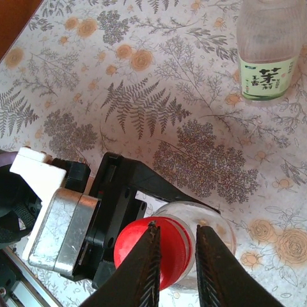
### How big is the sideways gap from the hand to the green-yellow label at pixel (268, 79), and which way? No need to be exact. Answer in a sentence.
To be in line with the green-yellow label at pixel (268, 79), the fingertips should slide 10 cm right.

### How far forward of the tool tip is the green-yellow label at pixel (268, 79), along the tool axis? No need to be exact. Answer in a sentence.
The green-yellow label at pixel (268, 79) lies ahead of the gripper tips, along the gripper axis, by 21 cm.

